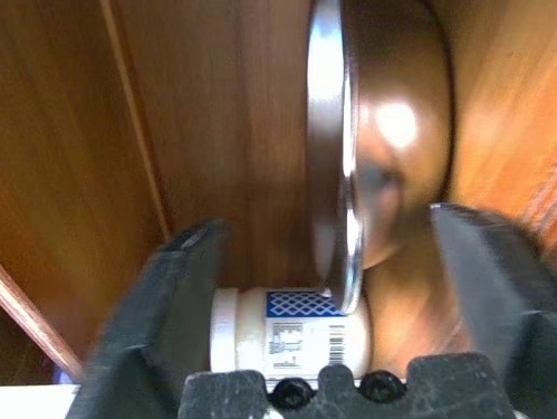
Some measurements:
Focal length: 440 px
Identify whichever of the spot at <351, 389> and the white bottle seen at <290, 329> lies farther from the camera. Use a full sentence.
Depth comparison of the spot at <351, 389> and the white bottle seen at <290, 329>: the farther is the white bottle seen at <290, 329>.
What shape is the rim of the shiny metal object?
Round
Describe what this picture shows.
A gripper's dark fingers are near a shiny metal bowl and a white bottle with a blue and white label, with brown wooden surfaces around them.
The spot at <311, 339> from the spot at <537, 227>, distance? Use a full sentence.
The real-world distance between the spot at <311, 339> and the spot at <537, 227> is approximately 19.4 centimetres.
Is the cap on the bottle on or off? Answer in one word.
On
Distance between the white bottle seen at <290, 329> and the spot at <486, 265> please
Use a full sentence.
In the real scene, the white bottle seen at <290, 329> and the spot at <486, 265> are separated by 20.1 centimetres, point to point.
